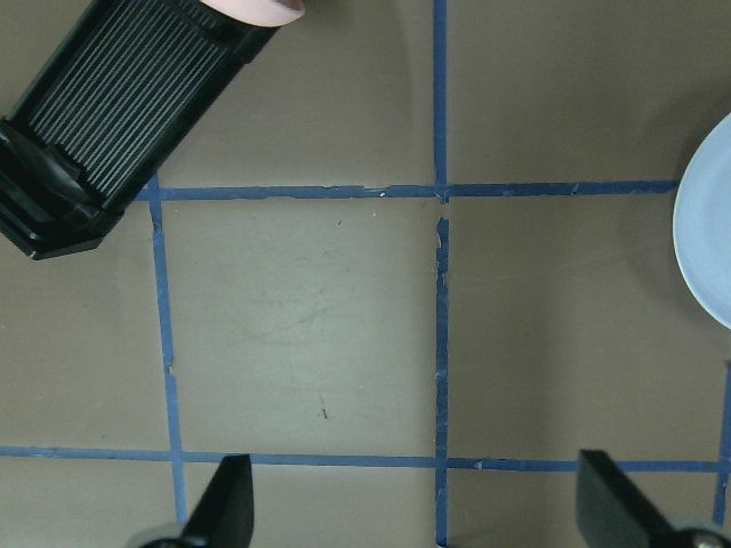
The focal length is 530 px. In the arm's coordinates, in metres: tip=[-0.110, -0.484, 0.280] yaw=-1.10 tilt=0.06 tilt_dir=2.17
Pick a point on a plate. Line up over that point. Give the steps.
Plate: at (701, 216)
Spot straight below the gripper: (407, 302)
Offset right in the image: about 0.232 m
Offset up in the image: about 0.067 m
Image right, in the arm's axes = (cos(yaw), sin(yaw)) = (cos(-1.10), sin(-1.10)) = (0.454, -0.891)
Image up, in the arm's axes = (-sin(yaw), cos(yaw)) = (0.891, 0.454)
Move = offset right * image right + offset up * image up = 0.232 * (0.454, -0.891) + 0.067 * (0.891, 0.454) = (0.165, -0.176) m
Goal = tip + move = (-0.110, -0.484) + (0.165, -0.176) = (0.055, -0.660) m
Distance to move = sqrt(0.165^2 + (-0.176)^2) = 0.241 m
Lined up already (within 0.02 m)? 0.241 >= 0.02, so no
